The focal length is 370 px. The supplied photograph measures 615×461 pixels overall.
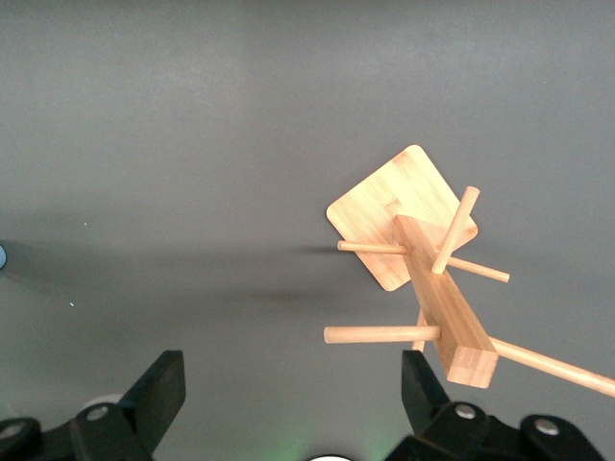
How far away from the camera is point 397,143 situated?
514mm

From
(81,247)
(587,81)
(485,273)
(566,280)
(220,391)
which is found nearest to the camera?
(485,273)

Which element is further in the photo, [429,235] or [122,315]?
[122,315]

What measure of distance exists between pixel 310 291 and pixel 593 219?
1.357ft

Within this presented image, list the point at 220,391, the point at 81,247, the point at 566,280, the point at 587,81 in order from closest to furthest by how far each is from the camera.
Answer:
the point at 587,81
the point at 566,280
the point at 81,247
the point at 220,391

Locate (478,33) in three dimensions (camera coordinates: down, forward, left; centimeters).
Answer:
(-25.4, 47.0, -21.4)

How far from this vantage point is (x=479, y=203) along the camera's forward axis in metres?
0.522

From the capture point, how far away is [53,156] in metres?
0.572

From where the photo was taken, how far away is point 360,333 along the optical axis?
22.9 cm

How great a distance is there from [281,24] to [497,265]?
1.489 ft

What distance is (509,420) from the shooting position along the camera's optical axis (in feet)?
1.986

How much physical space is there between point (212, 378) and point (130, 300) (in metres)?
0.195

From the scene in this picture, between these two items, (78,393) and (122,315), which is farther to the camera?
(78,393)

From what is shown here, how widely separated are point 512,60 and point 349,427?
0.614 m

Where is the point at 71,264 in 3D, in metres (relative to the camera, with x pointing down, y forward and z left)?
(0.055, 0.616, 0.399)

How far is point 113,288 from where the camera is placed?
619 mm

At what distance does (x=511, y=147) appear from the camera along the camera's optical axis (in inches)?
19.65

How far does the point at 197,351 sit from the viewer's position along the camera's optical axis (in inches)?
24.91

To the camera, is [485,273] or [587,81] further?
[587,81]

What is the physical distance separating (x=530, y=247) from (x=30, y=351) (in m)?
0.861

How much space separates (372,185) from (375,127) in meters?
0.080

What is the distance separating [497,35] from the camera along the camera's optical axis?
46.8cm

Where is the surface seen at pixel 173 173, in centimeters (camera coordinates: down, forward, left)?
(-8.8, 55.8, 20.6)
